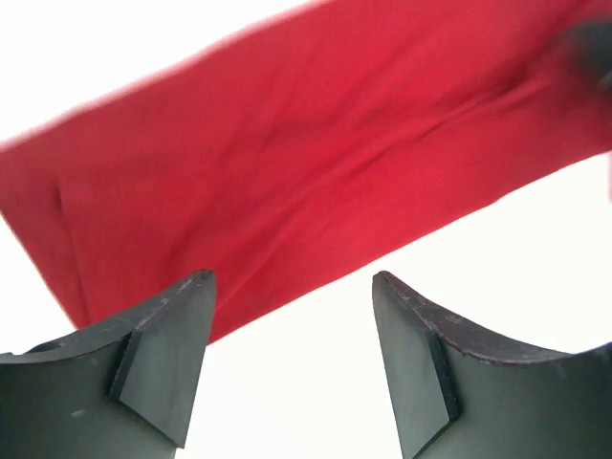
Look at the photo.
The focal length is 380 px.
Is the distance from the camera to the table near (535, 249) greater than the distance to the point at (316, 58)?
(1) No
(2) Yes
2
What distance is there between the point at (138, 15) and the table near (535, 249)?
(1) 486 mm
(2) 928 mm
1
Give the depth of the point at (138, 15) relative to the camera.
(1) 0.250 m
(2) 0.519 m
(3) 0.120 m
1
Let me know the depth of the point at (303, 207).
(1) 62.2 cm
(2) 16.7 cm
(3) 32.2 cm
3
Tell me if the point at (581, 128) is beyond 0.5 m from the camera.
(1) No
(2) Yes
1
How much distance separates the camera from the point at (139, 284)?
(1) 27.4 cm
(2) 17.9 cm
1
